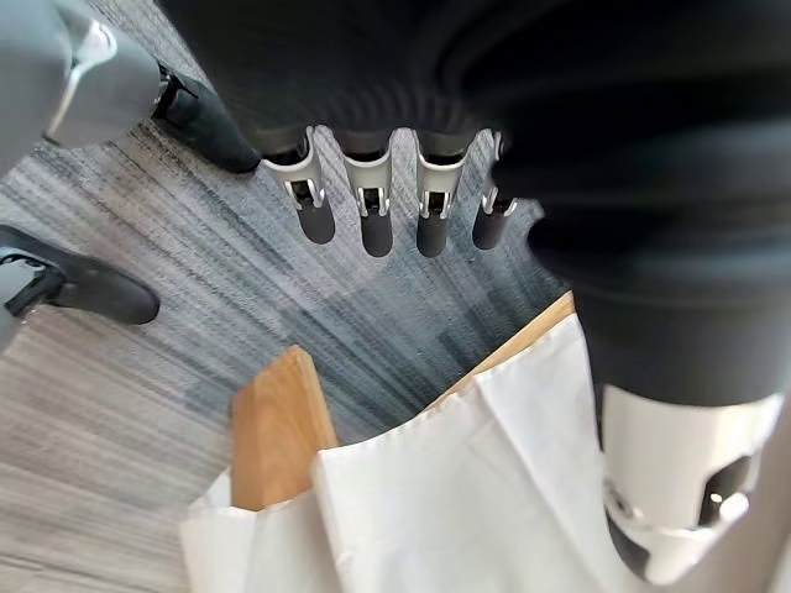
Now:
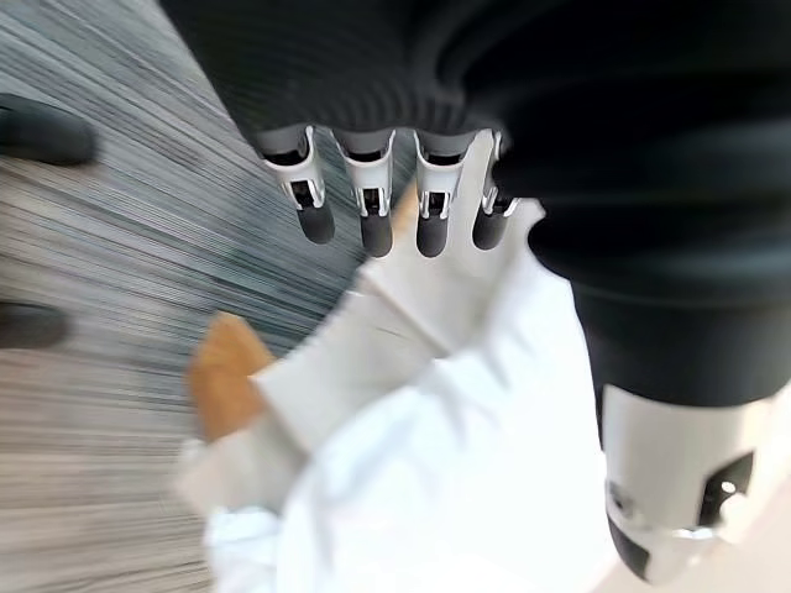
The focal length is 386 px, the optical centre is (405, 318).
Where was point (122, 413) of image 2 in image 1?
[160, 410]
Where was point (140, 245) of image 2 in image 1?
[255, 257]
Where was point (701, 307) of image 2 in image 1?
on the gripper
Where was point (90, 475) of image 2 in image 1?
[100, 460]
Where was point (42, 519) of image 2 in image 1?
[34, 486]
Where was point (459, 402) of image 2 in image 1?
out of view
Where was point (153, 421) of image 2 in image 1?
[183, 430]
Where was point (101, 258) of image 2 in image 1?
[215, 258]
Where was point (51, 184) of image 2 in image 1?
[204, 176]
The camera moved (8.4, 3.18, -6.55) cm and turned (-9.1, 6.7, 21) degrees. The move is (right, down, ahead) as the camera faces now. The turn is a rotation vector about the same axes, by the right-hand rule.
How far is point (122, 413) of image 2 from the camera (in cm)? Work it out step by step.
Same point in image 1: (160, 410)
Lens distortion: small
Without the rotation = (160, 410) rotated by (9.1, -6.7, -21) degrees = (147, 445)
Shift in y = 445 - 413 = 32 px
Pixels from centre = 445 - 318 = 127 px
Depth = (focal length × move down - pixels from centre × move ahead) / shift = (386 × 3.18 - 127 × (-6.55)) / 32 = (1227.48 - (-831.85)) / 32 = 2059.33 / 32 = 64.4 cm
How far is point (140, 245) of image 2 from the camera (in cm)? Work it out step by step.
Same point in image 1: (255, 257)
Lens distortion: small
Without the rotation = (255, 257) rotated by (9.1, -6.7, -21) degrees = (171, 261)
Shift in x = 171 - 140 = 31 px
Pixels from centre = 171 - 405 = -234 px
Depth = (focal length × move right - pixels from centre × move ahead) / shift = (386 × 8.4 - (-234) × (-6.55)) / 31 = (3242.4 - 1532.7) / 31 = 1709.7 / 31 = 55.2 cm
